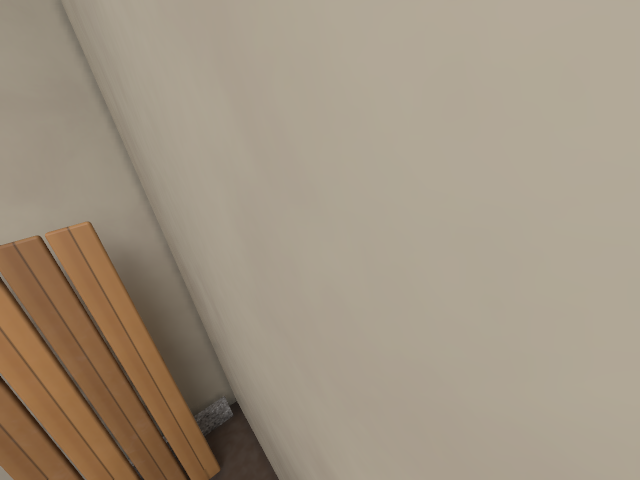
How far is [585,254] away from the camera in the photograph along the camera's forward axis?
0.06 m

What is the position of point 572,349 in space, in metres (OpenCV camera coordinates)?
(0.063, 0.027, 0.069)

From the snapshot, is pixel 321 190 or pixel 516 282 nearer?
pixel 516 282

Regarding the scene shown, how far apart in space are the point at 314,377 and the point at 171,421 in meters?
1.29

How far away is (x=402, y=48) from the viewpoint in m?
0.07

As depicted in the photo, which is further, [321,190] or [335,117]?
[321,190]

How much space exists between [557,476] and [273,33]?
18.9 cm

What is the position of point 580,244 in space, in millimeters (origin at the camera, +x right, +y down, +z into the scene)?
(57, 1, 60)

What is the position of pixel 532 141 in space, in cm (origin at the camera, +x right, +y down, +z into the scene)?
(4.6, -2.1, 6.0)

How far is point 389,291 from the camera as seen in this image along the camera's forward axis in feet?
0.39

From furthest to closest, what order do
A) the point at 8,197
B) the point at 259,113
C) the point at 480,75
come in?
the point at 8,197, the point at 259,113, the point at 480,75

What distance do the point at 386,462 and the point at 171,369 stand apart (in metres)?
1.61

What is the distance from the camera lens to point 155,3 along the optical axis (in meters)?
0.22

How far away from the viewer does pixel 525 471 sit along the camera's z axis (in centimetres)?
9.6

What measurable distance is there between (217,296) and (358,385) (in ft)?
1.55

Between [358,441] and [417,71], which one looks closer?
[417,71]

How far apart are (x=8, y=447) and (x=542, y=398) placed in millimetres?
1469

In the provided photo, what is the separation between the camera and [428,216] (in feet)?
0.29

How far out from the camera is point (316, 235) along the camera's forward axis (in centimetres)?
15.2

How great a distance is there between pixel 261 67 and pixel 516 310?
14.3 cm

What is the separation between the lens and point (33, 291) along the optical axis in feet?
2.82

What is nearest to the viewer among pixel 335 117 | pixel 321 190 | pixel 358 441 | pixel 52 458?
pixel 335 117

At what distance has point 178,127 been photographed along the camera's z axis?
0.31 metres
